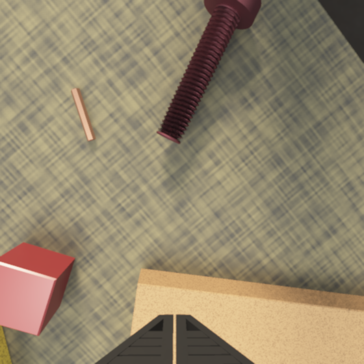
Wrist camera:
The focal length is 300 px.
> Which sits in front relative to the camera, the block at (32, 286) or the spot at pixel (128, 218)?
the block at (32, 286)
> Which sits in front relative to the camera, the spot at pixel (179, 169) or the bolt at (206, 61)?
the bolt at (206, 61)
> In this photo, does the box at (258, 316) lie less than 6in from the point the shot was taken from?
no
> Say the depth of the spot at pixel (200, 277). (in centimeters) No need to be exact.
24cm
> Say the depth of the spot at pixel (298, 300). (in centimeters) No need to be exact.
23cm
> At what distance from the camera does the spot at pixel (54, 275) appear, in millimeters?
202mm
